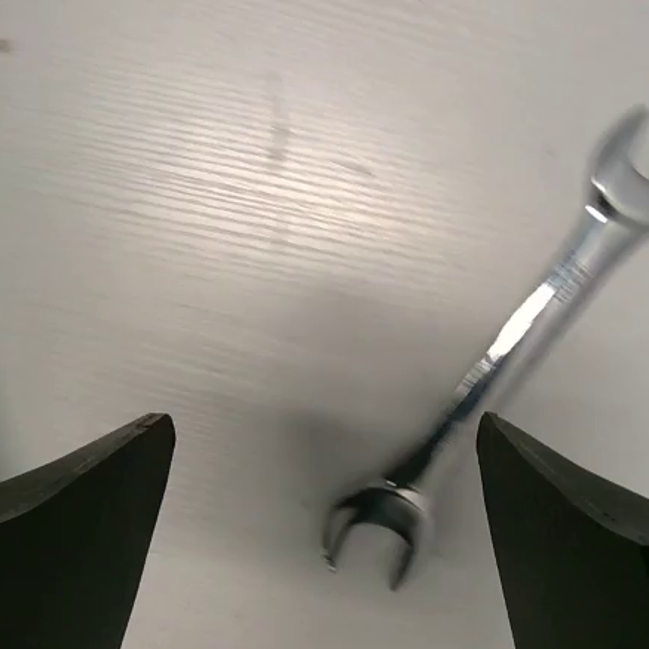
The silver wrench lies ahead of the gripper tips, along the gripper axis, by 0.112 m.
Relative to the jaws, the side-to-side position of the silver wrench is 0.117 m right.
